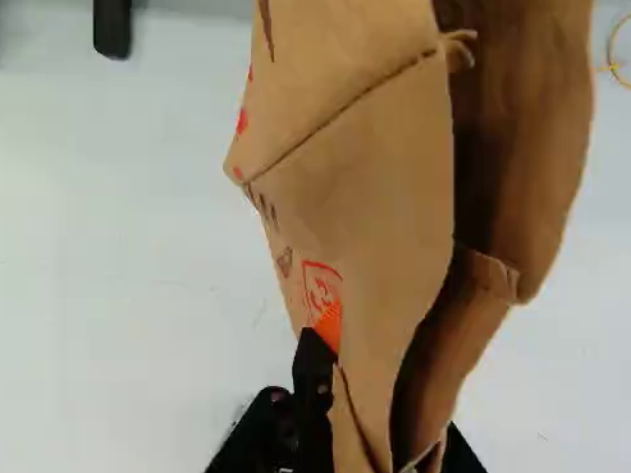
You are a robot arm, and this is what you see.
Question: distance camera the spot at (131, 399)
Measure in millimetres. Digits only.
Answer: 834

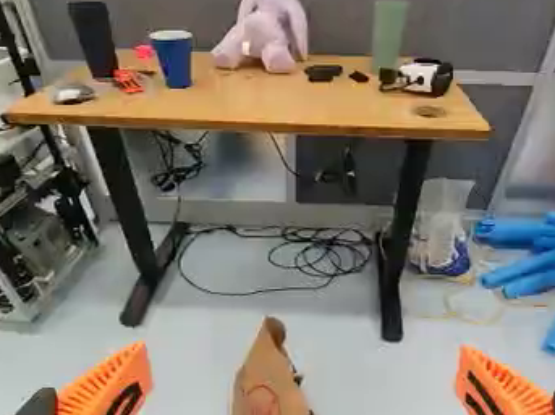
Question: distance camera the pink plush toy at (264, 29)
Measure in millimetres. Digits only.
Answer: 1179

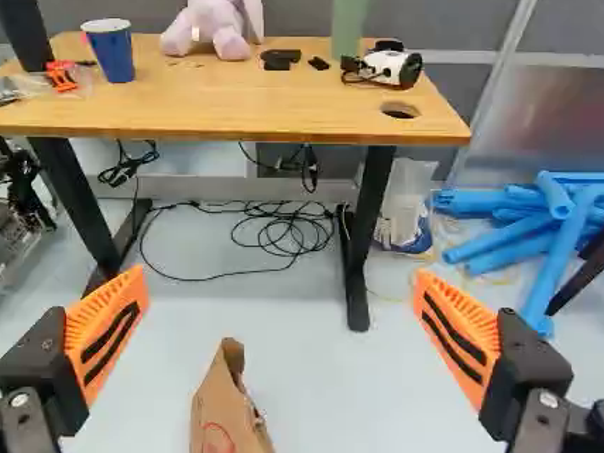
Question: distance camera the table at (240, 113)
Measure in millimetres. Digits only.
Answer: 657

